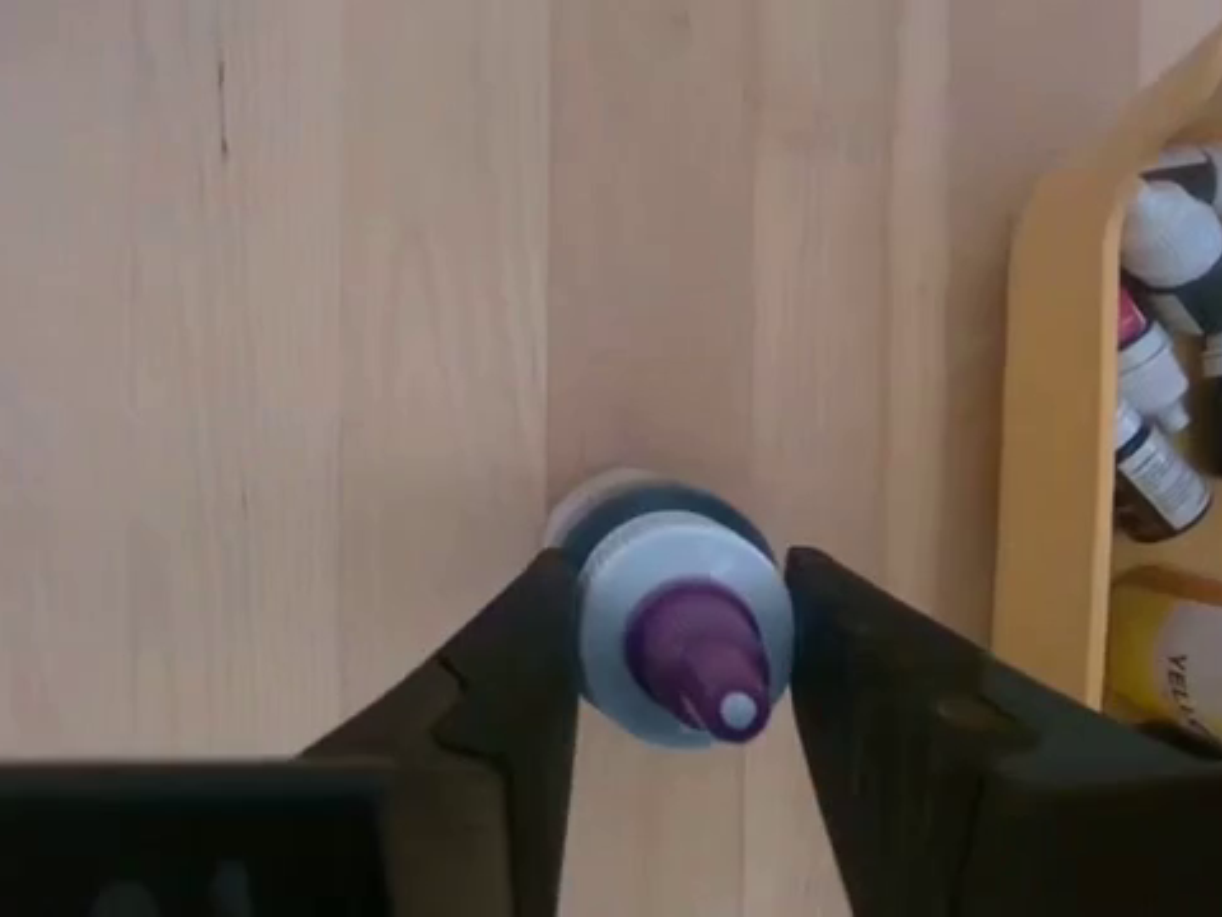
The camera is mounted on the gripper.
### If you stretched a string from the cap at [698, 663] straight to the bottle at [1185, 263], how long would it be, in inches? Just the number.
6.2

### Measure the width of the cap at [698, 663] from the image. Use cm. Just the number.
1.3

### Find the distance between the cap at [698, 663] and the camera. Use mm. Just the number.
83

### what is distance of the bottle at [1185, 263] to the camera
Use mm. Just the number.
171

